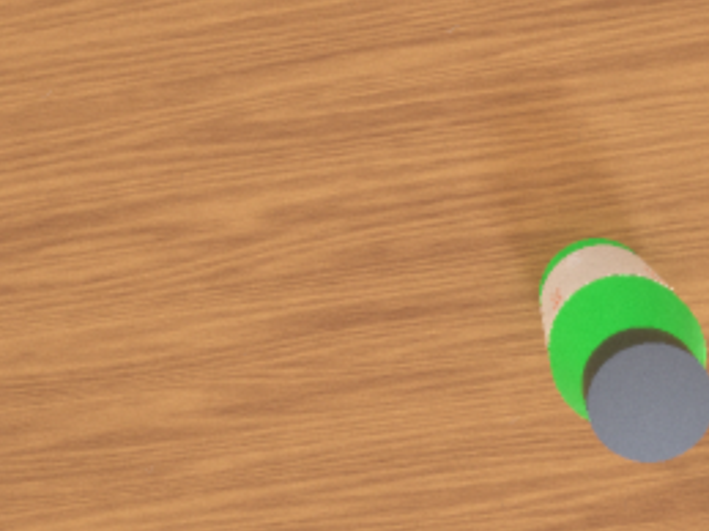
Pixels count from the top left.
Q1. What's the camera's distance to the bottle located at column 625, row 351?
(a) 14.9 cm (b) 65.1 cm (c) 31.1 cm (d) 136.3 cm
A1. a

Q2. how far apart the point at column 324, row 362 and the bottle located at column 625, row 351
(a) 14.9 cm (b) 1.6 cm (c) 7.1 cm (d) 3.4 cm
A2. a

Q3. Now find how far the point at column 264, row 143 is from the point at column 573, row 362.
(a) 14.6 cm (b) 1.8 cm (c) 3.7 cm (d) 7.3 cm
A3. a

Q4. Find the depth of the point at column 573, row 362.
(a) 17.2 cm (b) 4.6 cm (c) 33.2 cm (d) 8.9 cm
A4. a

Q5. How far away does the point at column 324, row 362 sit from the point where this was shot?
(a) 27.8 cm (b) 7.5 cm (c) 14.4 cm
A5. a

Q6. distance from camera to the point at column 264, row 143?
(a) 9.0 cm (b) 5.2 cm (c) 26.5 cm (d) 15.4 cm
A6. c

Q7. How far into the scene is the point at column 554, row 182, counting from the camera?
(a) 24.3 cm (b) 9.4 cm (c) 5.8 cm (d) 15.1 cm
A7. a

